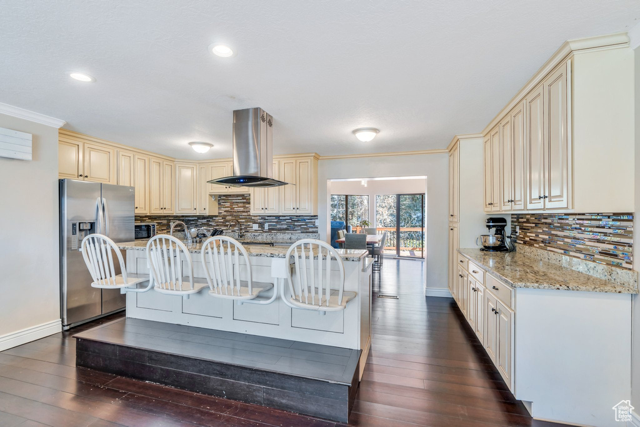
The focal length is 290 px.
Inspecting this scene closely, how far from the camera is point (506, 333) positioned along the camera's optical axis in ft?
6.68

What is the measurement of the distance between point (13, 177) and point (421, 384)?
4348 millimetres

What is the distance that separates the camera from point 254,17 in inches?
62.0

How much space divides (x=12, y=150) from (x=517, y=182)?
495 cm

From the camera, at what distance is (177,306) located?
2787 mm

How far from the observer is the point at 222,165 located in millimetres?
5410

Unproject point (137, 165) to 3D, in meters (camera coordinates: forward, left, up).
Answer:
(4.61, 2.94, 0.78)

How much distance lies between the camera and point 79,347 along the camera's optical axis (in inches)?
99.0

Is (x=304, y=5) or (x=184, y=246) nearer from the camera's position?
(x=304, y=5)

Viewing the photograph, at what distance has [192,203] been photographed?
17.9 feet

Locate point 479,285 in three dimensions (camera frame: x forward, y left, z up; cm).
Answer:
(271, -151, -68)

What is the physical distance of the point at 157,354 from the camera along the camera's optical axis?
2279 mm

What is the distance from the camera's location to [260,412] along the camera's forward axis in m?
1.95

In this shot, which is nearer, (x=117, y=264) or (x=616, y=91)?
(x=616, y=91)

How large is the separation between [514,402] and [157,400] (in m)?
2.55

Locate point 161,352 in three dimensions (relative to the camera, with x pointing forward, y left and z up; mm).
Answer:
(2268, 1254, -1104)

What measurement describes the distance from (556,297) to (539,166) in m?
1.03

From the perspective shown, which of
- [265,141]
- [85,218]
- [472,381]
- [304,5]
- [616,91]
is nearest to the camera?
[304,5]

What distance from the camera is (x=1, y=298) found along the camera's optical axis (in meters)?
2.85

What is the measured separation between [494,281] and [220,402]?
2.29 metres

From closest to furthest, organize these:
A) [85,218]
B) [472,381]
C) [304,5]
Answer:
1. [304,5]
2. [472,381]
3. [85,218]

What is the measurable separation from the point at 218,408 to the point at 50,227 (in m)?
2.92
